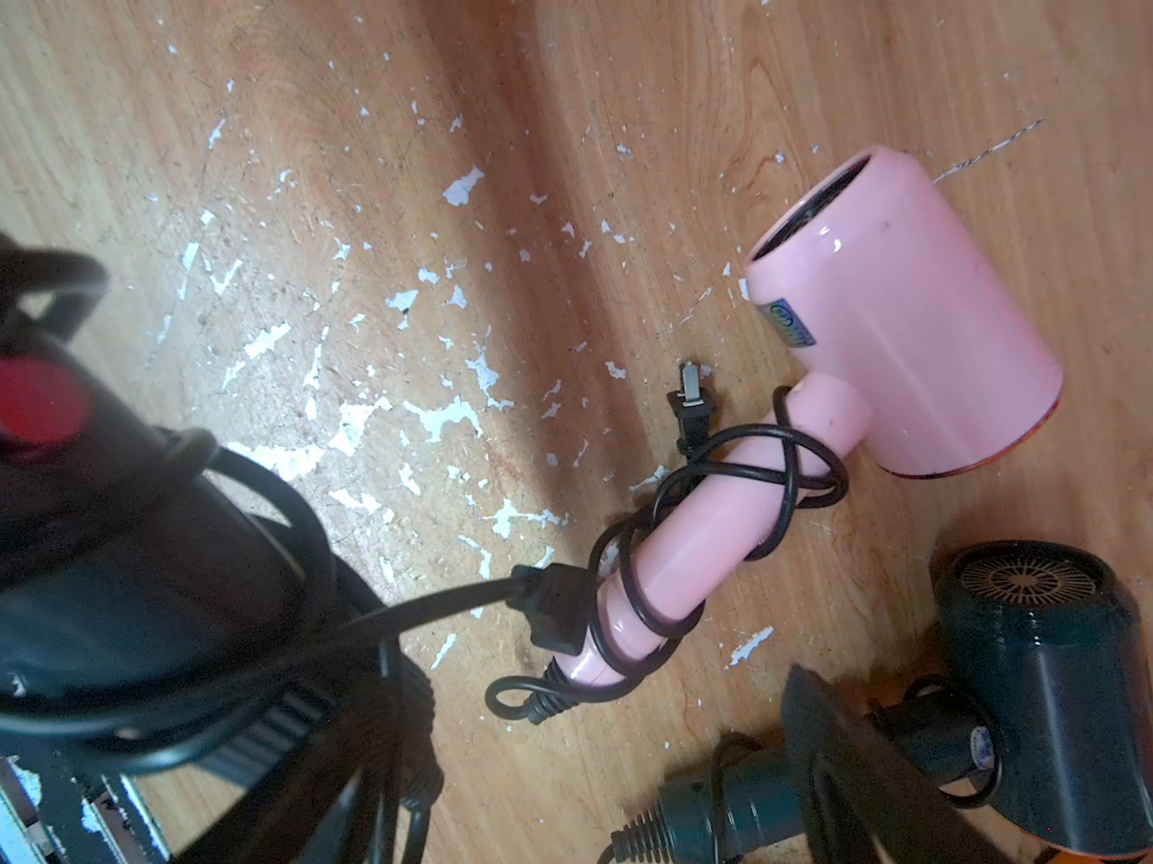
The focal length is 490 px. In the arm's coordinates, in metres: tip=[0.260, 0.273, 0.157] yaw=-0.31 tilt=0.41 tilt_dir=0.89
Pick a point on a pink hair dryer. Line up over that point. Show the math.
Pink hair dryer: pixel (935, 377)
Where the gripper would land: (548, 508)
Error right in the image ≈ 0.141 m
Error up in the image ≈ 0.059 m
Image right, in the arm's axes = (cos(yaw), sin(yaw)) = (cos(-0.31), sin(-0.31)) = (0.952, -0.305)
Image up, in the arm's axes = (-sin(yaw), cos(yaw)) = (0.305, 0.952)
Move = error right × image right + error up × image up = 0.141 × (0.952, -0.305) + 0.059 × (0.305, 0.952) = (0.152, 0.013) m
Goal = tip + move = (0.260, 0.273) + (0.152, 0.013) = (0.412, 0.286) m
Distance to move = √(0.152² + 0.013²) = 0.153 m
Lined up before moving (within 0.02 m)? 0.153 ≥ 0.02, so no
